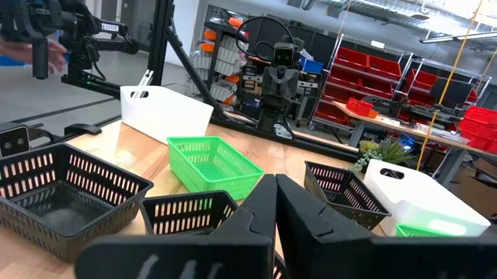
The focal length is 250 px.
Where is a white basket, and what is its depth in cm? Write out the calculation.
Pixel: (166, 115)
Opposite edges: (121, 98), (205, 131)
Apparent size = sqrt((205 - 121)**2 + (131 - 98)**2) = 90 px
Actual size ~ 19.8 cm
Distance = focal length * actual size / apparent size = 250 * 19.8 / 90 = 55.0 cm
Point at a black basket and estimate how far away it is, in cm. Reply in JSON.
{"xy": [70, 194], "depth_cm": 31.6}
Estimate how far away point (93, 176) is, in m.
0.320
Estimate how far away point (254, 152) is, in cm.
61.3
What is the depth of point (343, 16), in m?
4.006
